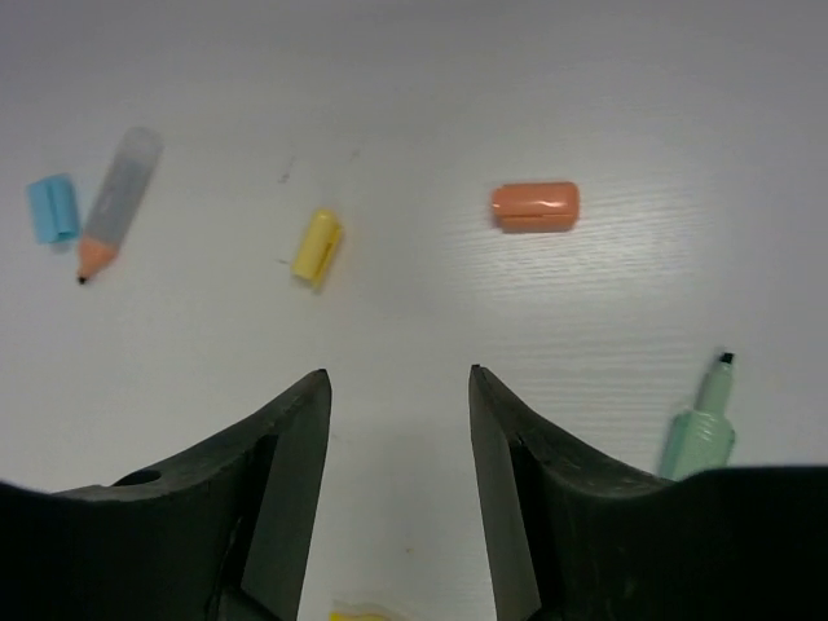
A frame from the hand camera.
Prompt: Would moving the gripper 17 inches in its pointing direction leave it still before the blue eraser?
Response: no

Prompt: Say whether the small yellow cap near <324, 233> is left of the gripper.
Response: yes

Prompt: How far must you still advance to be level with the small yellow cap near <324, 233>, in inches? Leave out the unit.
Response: 5.2

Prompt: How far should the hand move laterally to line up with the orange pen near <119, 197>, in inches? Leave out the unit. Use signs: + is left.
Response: 7.1

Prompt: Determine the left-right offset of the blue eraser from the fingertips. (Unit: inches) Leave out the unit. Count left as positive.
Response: 8.8

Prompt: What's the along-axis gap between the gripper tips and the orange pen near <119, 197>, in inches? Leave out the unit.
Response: 7.1

